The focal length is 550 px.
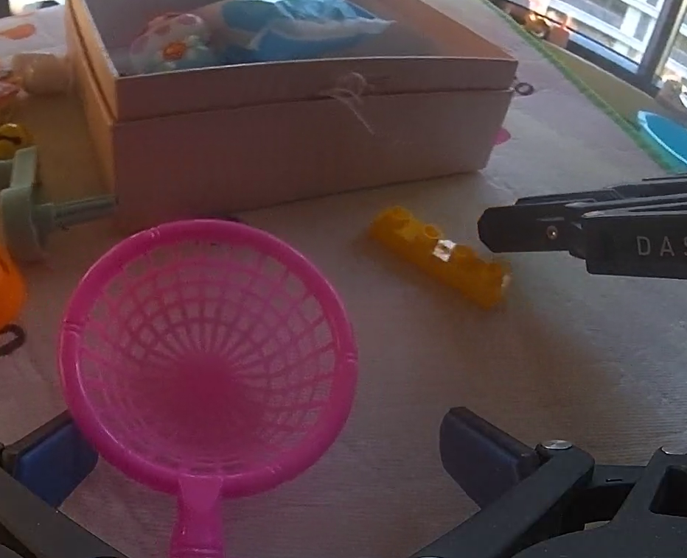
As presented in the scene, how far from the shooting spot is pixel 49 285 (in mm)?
183

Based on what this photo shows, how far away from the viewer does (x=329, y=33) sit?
0.922 feet

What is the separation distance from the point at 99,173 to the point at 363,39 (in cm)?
16.8

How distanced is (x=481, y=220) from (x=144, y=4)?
257mm

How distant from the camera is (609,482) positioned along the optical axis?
85 mm

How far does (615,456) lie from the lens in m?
0.180

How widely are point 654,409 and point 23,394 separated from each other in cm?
23.6

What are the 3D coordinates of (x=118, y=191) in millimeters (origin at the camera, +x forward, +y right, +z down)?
(191, -83, -33)

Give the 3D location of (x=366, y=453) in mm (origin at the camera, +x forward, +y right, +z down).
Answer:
(165, 8, 54)

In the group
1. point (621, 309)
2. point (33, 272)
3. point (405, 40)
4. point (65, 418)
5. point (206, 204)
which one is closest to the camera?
point (65, 418)

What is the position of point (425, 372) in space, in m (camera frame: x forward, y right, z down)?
(0.192, 0.030, 0.033)

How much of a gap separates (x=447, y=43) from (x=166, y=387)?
0.248 m

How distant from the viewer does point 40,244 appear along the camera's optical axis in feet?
0.591

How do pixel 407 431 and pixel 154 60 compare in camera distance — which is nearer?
pixel 407 431

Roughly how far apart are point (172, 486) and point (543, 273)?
0.634 feet

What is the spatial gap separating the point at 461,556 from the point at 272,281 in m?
0.092

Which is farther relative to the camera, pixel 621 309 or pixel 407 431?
pixel 621 309

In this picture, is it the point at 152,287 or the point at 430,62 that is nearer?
the point at 152,287

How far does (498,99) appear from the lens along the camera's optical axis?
26.1 cm

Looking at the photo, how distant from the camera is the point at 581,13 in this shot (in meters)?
1.833

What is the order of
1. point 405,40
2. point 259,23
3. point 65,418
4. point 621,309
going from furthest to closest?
point 405,40, point 259,23, point 621,309, point 65,418

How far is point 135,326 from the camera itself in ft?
0.438

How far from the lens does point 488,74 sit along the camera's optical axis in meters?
0.247
